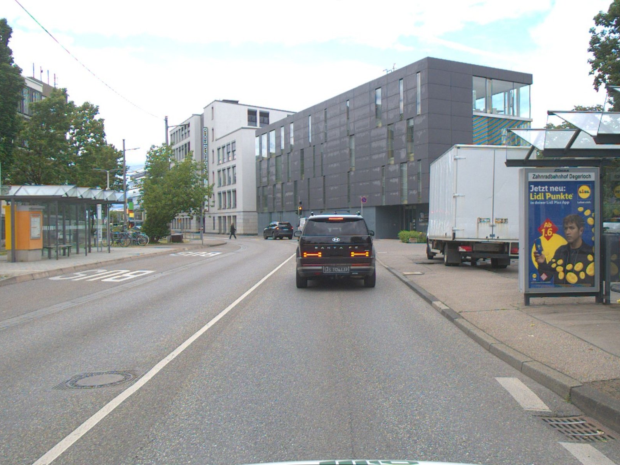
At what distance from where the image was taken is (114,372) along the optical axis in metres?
6.84

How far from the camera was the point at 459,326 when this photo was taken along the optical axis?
9227 mm

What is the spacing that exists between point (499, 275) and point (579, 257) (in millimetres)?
5481

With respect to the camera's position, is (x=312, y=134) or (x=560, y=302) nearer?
(x=560, y=302)

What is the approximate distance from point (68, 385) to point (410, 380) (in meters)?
3.43

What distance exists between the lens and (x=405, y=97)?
49.5 m

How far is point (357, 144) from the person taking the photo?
57123mm

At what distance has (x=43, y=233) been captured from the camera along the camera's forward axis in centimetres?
2442

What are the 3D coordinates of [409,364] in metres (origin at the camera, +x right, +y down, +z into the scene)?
(1.11, 1.40, 6.94)

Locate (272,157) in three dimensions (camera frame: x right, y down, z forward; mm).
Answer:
(-4675, -9035, 78700)

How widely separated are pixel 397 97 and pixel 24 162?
1099 inches

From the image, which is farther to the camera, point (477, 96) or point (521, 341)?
point (477, 96)

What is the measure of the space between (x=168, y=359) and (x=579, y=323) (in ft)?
17.9

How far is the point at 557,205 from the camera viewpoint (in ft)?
33.9

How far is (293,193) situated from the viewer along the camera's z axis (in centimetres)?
7209

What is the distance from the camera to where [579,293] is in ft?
34.2

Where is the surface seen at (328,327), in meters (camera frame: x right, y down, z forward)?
(0.27, 1.34, 9.28)

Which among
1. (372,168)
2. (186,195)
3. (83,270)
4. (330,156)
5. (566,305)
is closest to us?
(566,305)

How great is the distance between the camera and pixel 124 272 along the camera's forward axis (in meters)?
21.5

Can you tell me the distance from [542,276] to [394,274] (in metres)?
7.64

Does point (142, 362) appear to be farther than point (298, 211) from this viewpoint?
No

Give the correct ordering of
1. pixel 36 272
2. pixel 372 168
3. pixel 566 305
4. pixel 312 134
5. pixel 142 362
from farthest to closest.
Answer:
1. pixel 312 134
2. pixel 372 168
3. pixel 36 272
4. pixel 566 305
5. pixel 142 362

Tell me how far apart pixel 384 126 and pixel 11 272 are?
38062 millimetres
